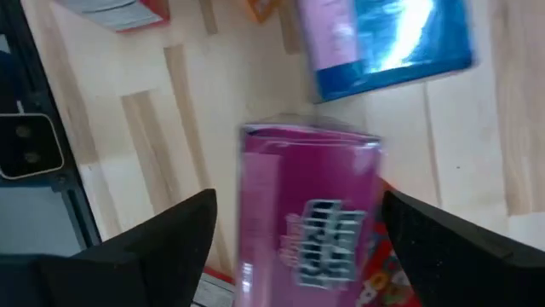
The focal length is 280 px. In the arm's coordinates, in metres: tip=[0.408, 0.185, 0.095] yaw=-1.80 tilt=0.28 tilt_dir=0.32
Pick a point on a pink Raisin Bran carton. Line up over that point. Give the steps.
Pink Raisin Bran carton: pixel (309, 167)
Going straight down, the gripper lands at: (299, 201)
Error right in the picture ≈ 0.004 m
Error up in the picture ≈ 0.018 m
Picture right, in the arm's axes = (cos(yaw), sin(yaw)) = (cos(-1.80), sin(-1.80)) = (-0.227, -0.974)
Picture up, in the arm's axes = (-sin(yaw), cos(yaw)) = (0.974, -0.227)
Move = error right * picture right + error up * picture up = 0.004 * (-0.227, -0.974) + 0.018 * (0.974, -0.227) = (0.017, -0.008) m
Goal = tip + move = (0.408, 0.185) + (0.017, -0.008) = (0.425, 0.177) m
Distance to move = sqrt(0.017^2 + (-0.008)^2) = 0.019 m
Lined up before the move (within 0.02 m)? 0.019 < 0.02, so yes
